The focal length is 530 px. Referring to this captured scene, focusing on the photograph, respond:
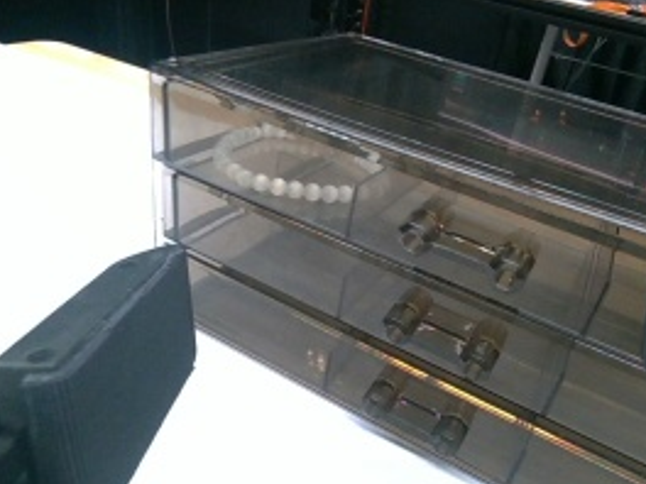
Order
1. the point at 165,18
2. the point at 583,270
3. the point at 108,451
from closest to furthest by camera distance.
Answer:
the point at 108,451 < the point at 583,270 < the point at 165,18

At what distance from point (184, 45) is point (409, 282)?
54.49 inches

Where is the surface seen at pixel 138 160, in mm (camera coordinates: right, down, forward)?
(-118, -53, 354)

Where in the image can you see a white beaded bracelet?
[289, 167]

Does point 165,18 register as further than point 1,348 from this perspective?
Yes

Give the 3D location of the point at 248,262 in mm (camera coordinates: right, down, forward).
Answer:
(-26, 7, 195)

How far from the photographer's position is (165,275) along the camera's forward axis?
3.39 inches

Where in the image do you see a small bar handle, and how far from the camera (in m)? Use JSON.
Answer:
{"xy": [466, 245], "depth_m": 0.146}

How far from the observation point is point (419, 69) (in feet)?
0.850

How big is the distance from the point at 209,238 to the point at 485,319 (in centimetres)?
10.4

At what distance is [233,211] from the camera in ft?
0.618

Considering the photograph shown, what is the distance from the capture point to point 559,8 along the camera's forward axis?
96.1 centimetres

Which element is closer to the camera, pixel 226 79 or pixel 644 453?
pixel 644 453

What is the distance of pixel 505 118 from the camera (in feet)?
0.757

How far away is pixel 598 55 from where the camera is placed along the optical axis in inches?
63.04

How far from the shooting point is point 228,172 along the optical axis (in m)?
0.182

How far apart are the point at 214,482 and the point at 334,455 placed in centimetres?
4.0

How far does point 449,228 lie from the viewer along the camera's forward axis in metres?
0.148

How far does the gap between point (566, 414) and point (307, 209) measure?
0.100 m
